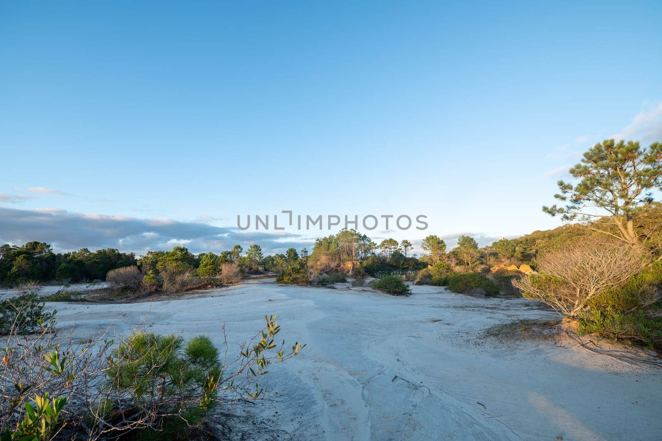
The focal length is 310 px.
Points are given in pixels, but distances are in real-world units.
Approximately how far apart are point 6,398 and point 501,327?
10.3 meters

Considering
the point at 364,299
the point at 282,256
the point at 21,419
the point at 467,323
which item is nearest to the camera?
the point at 21,419

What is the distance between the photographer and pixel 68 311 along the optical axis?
15.0 meters

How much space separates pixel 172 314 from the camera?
44.5 ft

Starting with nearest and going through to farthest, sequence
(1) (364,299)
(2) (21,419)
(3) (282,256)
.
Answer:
(2) (21,419)
(1) (364,299)
(3) (282,256)

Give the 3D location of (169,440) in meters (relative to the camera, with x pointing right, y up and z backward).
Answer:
(-1.62, -2.21, -3.13)

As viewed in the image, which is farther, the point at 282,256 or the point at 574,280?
the point at 282,256

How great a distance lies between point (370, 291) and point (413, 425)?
18614 mm

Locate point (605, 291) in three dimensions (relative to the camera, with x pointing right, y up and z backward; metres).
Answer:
(6.64, -1.72, -7.55)

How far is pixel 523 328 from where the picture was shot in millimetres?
8383

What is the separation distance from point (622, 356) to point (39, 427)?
883 cm

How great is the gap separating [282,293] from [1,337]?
40.0 feet

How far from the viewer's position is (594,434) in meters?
3.90

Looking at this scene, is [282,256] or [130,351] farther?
[282,256]

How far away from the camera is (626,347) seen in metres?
6.62

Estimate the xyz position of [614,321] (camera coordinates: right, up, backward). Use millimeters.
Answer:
(6204, -2203, -6852)

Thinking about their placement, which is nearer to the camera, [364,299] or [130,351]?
[130,351]

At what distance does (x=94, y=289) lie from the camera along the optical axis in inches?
1065

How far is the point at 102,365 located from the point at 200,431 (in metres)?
1.27

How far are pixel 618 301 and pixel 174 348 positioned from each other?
30.8 ft

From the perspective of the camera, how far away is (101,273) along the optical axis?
36.7 metres

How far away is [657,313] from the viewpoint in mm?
6668

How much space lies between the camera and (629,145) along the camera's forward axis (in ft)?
57.4
